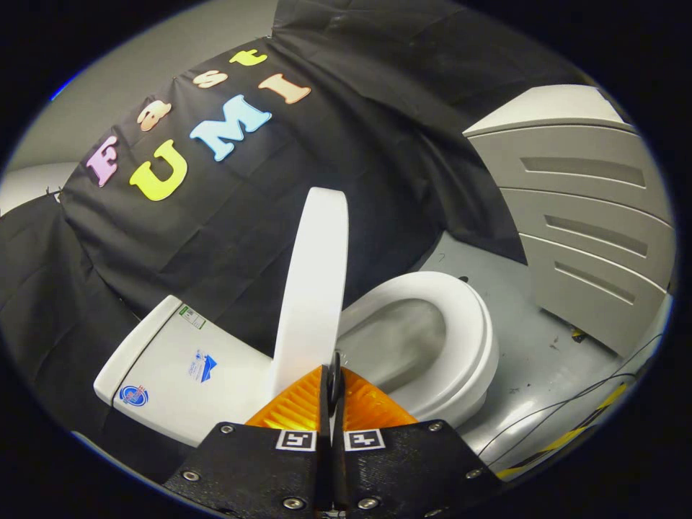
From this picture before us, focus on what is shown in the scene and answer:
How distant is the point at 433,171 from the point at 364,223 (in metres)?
0.43

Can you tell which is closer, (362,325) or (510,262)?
(362,325)

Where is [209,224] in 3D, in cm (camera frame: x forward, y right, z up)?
(93.5, -63.2, 19.0)

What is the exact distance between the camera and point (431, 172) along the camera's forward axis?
2.973 ft

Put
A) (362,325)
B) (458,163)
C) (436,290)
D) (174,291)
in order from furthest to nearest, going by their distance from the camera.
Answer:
1. (174,291)
2. (458,163)
3. (362,325)
4. (436,290)

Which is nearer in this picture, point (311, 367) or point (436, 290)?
point (311, 367)

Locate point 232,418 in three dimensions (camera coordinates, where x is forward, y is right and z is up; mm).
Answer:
(284, -204, -334)

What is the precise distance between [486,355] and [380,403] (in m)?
0.22

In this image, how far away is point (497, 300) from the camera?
728 millimetres

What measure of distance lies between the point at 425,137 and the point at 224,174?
90.5cm

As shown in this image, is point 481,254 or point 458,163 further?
point 481,254

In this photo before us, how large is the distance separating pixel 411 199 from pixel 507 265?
24.39 inches

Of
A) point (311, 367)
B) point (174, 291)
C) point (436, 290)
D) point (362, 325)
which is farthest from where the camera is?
point (174, 291)

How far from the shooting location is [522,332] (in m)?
0.55

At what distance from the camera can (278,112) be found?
0.90 m

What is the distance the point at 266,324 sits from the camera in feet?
3.62

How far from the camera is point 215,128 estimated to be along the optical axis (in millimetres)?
834

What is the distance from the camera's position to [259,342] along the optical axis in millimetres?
1109

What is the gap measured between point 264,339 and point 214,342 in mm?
744

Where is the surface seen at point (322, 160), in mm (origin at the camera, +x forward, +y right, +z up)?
(1011, -107, 543)

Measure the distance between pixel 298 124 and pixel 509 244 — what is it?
116.3cm

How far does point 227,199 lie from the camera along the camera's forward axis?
0.94 m

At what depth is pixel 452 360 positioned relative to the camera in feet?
0.81
